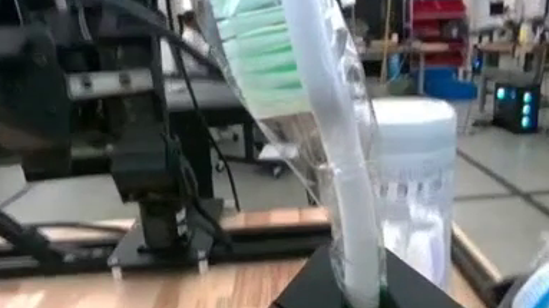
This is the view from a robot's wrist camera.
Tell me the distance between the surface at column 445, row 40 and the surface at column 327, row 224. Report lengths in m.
5.38 meters
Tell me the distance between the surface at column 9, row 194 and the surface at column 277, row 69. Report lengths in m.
3.74 meters
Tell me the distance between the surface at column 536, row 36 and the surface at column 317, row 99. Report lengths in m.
5.31 meters
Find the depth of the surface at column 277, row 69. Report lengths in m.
0.08 meters
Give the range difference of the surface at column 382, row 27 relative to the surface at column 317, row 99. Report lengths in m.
5.38 meters
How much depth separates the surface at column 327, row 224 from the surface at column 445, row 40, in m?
4.81 meters
